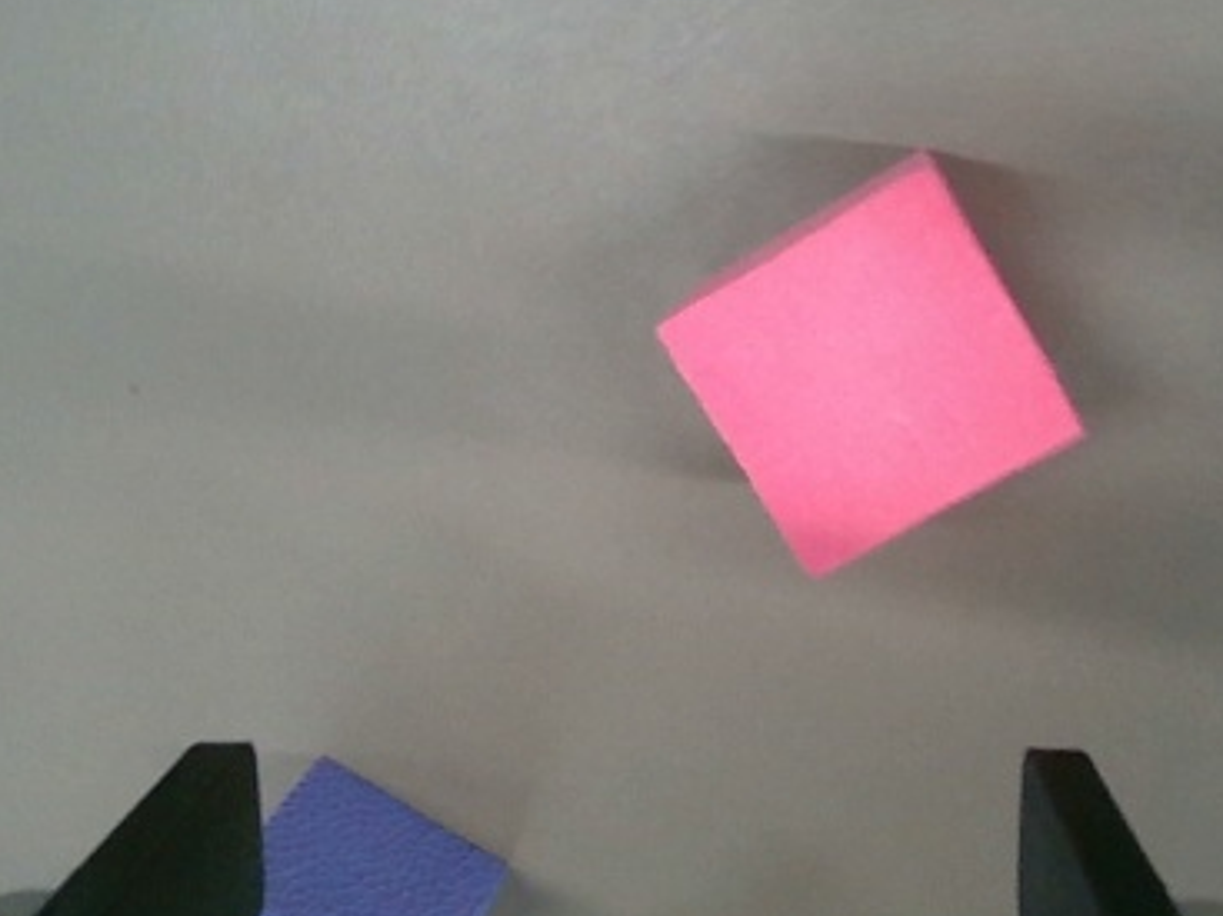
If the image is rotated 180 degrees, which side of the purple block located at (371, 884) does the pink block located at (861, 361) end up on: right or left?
left

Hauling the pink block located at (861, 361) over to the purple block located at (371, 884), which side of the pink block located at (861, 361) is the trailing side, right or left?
right

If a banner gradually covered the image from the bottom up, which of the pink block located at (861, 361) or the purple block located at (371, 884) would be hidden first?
the purple block

